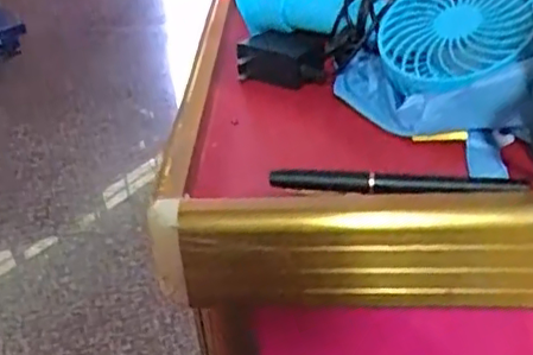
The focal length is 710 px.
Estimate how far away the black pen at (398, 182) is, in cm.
41.3
